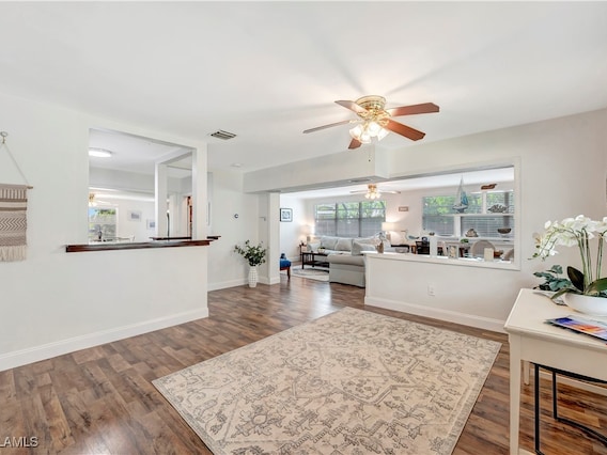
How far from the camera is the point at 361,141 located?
8.55ft

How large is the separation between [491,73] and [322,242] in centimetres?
781

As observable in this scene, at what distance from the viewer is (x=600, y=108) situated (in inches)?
108

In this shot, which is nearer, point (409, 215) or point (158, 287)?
point (158, 287)

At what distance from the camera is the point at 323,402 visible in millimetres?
2014

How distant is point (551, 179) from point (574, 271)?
2039 mm

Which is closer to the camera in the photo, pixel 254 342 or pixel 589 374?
pixel 589 374

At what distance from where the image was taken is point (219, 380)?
229 cm

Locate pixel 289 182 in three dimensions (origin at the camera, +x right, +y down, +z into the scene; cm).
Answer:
(-27, -85, 523)

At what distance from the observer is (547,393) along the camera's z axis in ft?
7.02

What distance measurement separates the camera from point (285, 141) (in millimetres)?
3852

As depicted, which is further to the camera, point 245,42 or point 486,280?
point 486,280

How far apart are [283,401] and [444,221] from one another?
304 inches

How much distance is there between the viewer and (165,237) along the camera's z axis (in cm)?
492

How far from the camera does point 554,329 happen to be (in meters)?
1.30

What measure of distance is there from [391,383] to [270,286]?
3944 millimetres

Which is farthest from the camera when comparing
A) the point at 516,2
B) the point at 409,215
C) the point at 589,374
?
the point at 409,215

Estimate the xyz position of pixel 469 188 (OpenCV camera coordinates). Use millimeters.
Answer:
(4624, -1086, 7741)

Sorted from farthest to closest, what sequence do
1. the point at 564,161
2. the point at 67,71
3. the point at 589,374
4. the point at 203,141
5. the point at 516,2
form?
the point at 203,141 → the point at 564,161 → the point at 67,71 → the point at 516,2 → the point at 589,374

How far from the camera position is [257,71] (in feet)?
6.80

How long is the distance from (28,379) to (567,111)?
5.55 meters

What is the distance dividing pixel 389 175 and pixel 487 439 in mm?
3356

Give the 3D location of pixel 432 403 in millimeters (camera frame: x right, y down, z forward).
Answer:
(918, 1254, 1987)
